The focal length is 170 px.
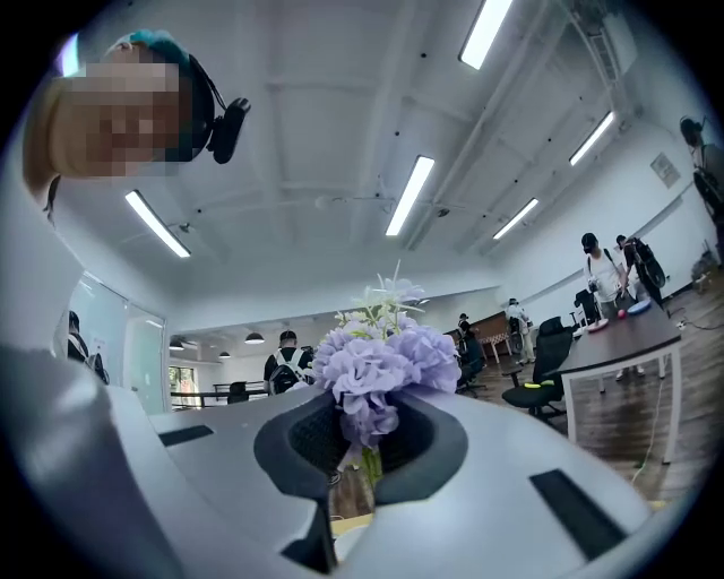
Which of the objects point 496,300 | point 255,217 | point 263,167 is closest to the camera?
point 263,167

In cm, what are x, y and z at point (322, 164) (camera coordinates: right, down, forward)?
(-65.3, -204.7, 229.9)

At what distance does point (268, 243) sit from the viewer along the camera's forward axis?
3488 mm

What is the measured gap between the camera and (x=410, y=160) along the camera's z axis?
236.8 cm

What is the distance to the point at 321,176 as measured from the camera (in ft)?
8.19

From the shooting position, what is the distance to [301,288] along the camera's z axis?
10.979 ft

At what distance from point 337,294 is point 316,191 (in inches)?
79.18

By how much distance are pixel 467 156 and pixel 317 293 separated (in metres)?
3.82

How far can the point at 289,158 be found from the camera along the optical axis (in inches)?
81.86

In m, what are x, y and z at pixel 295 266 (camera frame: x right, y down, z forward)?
(-1.470, -0.582, 3.509)

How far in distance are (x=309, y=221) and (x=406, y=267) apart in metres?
2.52

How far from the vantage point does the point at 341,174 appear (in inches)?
99.47

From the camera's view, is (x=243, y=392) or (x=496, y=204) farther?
(x=496, y=204)

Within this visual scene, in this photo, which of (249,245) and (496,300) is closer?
(249,245)

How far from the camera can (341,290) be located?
353.3cm

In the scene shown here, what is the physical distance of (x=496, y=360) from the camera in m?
4.89

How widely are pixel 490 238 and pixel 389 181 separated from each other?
371.2 centimetres

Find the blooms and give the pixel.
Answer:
[372,368]
